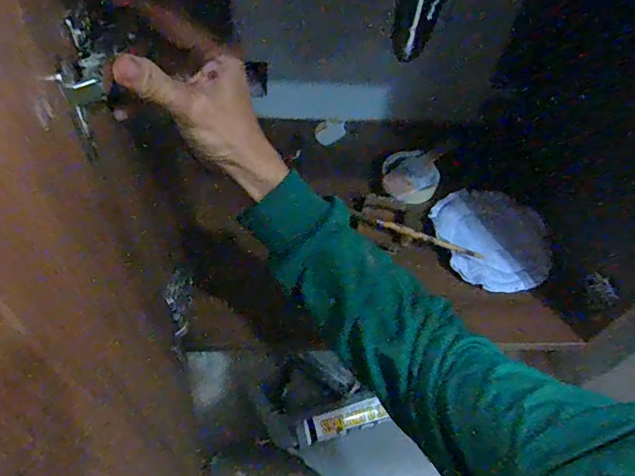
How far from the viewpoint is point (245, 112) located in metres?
0.34

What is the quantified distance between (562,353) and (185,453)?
49.6 cm

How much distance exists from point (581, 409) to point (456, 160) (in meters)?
0.44

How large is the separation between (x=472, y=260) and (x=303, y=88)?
398 mm

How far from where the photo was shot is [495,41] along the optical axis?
0.53 metres

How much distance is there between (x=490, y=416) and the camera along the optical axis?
36.5 centimetres

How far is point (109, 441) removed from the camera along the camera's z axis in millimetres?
561

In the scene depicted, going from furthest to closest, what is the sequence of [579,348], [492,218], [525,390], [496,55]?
[492,218], [579,348], [496,55], [525,390]

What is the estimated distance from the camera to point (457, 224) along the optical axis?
2.267 ft

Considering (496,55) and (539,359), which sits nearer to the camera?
(496,55)

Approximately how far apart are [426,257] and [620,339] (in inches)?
9.96

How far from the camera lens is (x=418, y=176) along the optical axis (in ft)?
2.36

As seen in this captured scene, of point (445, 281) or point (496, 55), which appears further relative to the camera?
point (445, 281)

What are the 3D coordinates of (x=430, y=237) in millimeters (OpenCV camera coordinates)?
(153, 0, 637)

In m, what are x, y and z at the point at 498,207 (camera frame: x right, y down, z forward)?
(0.265, -0.044, 0.694)

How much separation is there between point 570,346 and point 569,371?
1.26 inches

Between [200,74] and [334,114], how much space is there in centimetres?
50.1

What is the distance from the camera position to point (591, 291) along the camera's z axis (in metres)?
0.60

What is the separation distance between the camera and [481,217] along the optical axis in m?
0.71

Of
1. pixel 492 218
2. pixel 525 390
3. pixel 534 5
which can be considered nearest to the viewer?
pixel 525 390

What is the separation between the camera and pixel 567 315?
622 mm

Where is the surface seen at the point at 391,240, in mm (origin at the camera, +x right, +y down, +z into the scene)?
(103, 4, 658)

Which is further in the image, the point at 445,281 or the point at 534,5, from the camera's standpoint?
the point at 445,281
